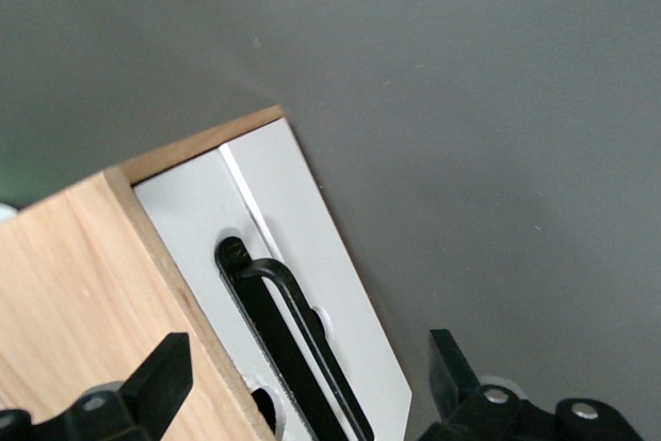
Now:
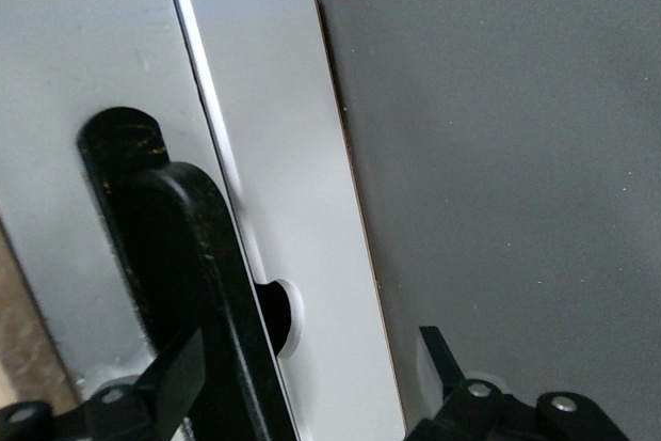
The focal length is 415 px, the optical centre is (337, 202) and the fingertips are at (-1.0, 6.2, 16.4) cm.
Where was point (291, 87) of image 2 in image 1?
[292, 189]
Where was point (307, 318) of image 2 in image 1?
[334, 326]
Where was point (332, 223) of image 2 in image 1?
[333, 264]
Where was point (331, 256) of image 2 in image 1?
[337, 285]
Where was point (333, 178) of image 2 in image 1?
[327, 235]
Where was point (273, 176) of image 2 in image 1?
[297, 247]
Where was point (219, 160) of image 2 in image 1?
[268, 247]
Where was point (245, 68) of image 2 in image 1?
[268, 190]
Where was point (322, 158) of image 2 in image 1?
[318, 225]
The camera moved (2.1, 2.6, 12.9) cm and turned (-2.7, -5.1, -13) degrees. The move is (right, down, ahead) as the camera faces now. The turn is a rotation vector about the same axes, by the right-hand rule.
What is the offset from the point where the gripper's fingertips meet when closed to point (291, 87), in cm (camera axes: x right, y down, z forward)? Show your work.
Same point in image 1: (292, 189)
Lens distortion: small
With the camera's turn undone = (292, 189) rotated by (2.7, 5.1, 13) degrees = (335, 164)
Parallax in y = 164 - 87 = 77 px
Pixels from centre = 164 - 202 = -38 px
Depth = (focal length * move down - pixels from centre * move ahead) / parallax = (415 * 2.6 - (-38) * 12.9) / 77 = (1079 - (-490.2)) / 77 = 1569.2 / 77 = 20.4 cm
Right of the camera = (x - centre x) * depth / focal length = (291 - 337) * 20.4 / 415 = -2.3 cm
Down from the camera = (y - centre y) * depth / focal length = (87 - 202) * 20.4 / 415 = -5.7 cm
Offset = (right, down, depth) - fingertips = (-2.3, -5.7, 20.4) - (-1.0, 6.2, 16.4) = (-1.3, -11.9, 4.0) cm
Between the fingers? no
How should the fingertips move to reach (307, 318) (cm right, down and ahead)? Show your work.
Same point in image 1: (334, 326)
Lens distortion: small
With the camera's turn undone = (334, 326) rotated by (2.7, 5.1, 13) degrees = (345, 306)
Parallax in x = 345 - 307 = 38 px
Pixels from centre = 345 - 337 = 8 px
Depth = (focal length * move right - pixels from centre * move ahead) / parallax = (415 * 2.1 - 8 * 12.9) / 38 = (871.5 - 103.2) / 38 = 768.3 / 38 = 20.2 cm
Right of the camera = (x - centre x) * depth / focal length = (307 - 337) * 20.2 / 415 = -1.5 cm
Down from the camera = (y - centre y) * depth / focal length = (318 - 202) * 20.2 / 415 = 5.6 cm
Offset = (right, down, depth) - fingertips = (-1.5, 5.6, 20.2) - (-1.0, 6.2, 16.4) = (-0.5, -0.6, 3.8) cm
Between the fingers? no
